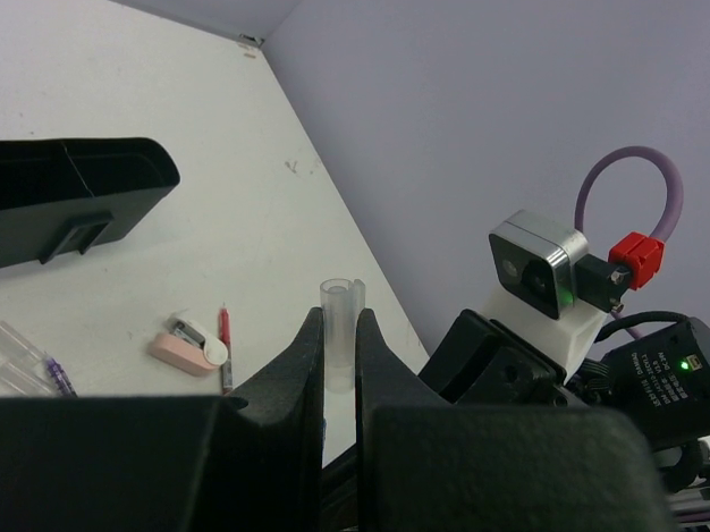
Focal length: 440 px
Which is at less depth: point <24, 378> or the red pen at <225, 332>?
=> When point <24, 378> and the red pen at <225, 332> are compared by distance to the camera, the closer is point <24, 378>.
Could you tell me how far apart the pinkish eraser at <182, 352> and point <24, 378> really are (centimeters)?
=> The vector from the pinkish eraser at <182, 352> to point <24, 378> has a length of 11.5 centimeters.
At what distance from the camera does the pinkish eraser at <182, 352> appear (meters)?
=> The distance between the lens and the pinkish eraser at <182, 352> is 0.403 meters.
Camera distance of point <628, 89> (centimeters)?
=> From the viewpoint of this photo, point <628, 89> is 59.5 centimeters away.
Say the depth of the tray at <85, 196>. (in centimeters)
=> Looking through the camera, the tray at <85, 196> is about 32.7 centimeters away.
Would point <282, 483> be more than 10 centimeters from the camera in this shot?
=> No.
